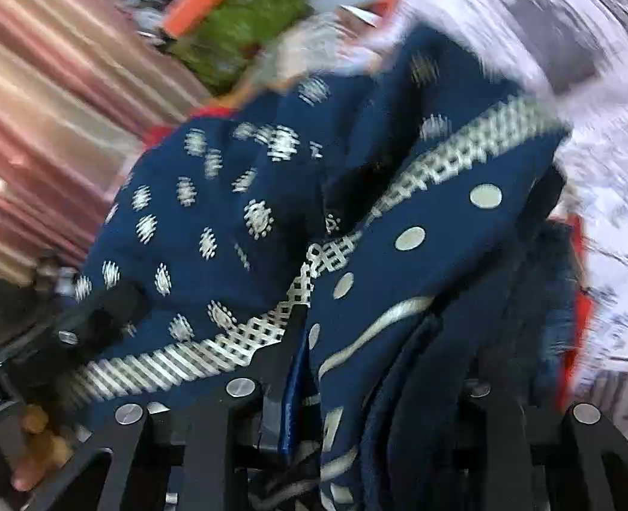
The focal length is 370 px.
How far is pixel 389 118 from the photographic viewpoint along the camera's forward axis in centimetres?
9.5

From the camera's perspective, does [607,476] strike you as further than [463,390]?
No

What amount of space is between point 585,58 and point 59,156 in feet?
5.494

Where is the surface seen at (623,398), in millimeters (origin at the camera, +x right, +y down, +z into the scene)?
(137, 70, 115)

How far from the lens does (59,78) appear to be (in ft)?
3.896

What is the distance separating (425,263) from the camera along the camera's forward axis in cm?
7.7

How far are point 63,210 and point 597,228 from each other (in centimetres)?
149.8

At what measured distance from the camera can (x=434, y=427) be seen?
6.7cm

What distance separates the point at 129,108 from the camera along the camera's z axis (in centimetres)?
140.2

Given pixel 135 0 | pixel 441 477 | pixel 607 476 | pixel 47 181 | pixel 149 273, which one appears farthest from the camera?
pixel 135 0

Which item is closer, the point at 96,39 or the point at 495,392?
the point at 495,392

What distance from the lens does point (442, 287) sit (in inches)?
2.91

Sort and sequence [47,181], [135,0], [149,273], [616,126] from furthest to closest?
[135,0]
[47,181]
[616,126]
[149,273]

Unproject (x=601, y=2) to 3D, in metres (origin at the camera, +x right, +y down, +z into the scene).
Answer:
(0.257, -0.227, 0.198)

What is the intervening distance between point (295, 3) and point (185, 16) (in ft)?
1.575

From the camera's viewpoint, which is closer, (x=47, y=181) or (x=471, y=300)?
(x=471, y=300)

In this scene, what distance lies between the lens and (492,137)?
0.260 ft

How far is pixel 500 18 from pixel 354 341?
0.322 m

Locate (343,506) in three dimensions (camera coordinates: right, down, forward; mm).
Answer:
(5, 55, 68)

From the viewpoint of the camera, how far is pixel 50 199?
1.121 m

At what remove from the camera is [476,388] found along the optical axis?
2.90 inches

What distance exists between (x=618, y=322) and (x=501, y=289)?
0.124 metres

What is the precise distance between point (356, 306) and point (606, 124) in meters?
0.241
